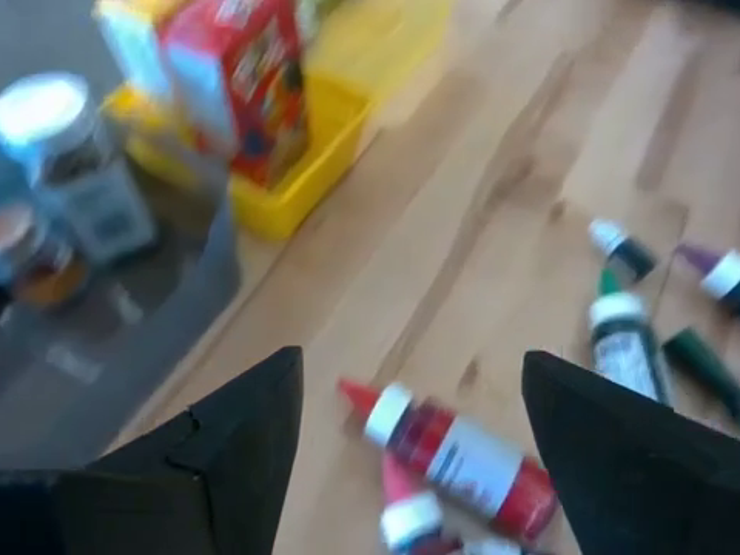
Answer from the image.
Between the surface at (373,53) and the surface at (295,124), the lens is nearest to the surface at (295,124).
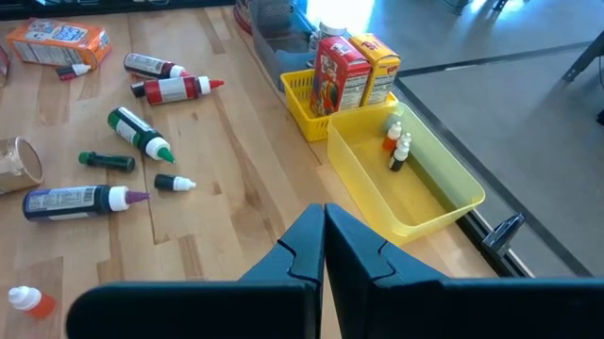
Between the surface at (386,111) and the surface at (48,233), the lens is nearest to the surface at (48,233).
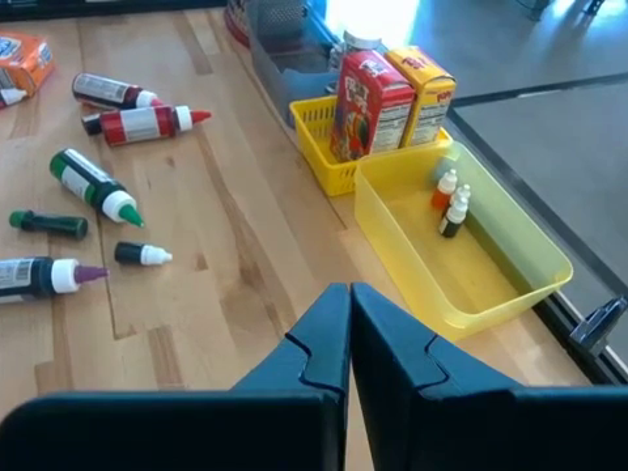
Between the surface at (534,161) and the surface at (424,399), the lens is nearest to the surface at (424,399).
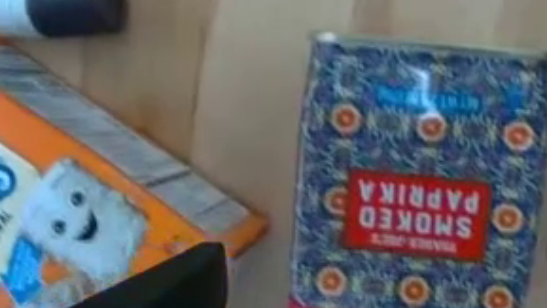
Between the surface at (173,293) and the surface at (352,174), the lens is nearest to the surface at (173,293).
